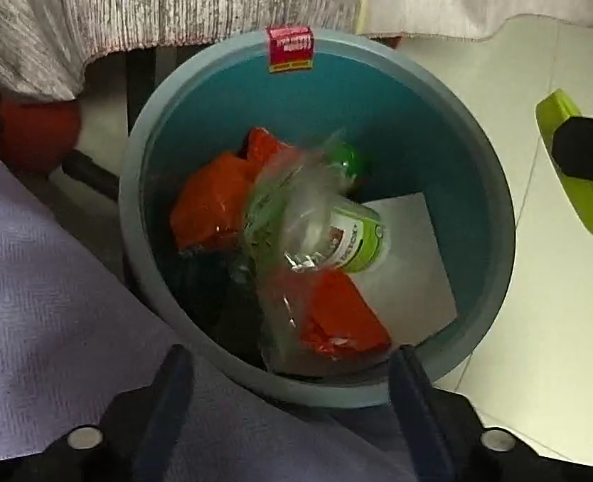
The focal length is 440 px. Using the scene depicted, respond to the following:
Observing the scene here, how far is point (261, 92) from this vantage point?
0.30m

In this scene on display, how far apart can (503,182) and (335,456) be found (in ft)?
0.67

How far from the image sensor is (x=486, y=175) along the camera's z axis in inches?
10.48

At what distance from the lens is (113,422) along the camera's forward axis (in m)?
0.08

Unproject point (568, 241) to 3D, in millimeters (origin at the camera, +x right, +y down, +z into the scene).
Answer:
(568, -2, 787)

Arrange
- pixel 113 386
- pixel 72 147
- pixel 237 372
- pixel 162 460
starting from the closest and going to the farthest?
pixel 162 460, pixel 113 386, pixel 237 372, pixel 72 147

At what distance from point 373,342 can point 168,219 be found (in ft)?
0.47

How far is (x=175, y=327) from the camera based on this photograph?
0.19 m

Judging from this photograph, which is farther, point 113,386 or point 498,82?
point 498,82

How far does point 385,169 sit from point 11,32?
0.41 m

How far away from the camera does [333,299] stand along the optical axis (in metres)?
0.27

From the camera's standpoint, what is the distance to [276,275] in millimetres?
269

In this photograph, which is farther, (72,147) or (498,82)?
(498,82)

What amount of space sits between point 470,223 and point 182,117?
19.9 cm

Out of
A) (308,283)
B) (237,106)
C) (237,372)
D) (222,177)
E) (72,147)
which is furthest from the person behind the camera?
(72,147)

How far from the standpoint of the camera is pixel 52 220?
16.2 centimetres

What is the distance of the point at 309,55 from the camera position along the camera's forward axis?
10.99 inches

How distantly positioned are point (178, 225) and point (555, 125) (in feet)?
0.65

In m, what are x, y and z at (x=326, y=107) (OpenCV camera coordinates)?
(0.023, -0.103, 0.327)

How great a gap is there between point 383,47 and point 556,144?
0.19 meters

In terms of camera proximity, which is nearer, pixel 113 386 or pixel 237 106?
pixel 113 386

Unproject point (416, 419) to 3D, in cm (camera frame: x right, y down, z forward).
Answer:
(2.7, 4.0, 9.1)

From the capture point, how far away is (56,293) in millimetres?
133
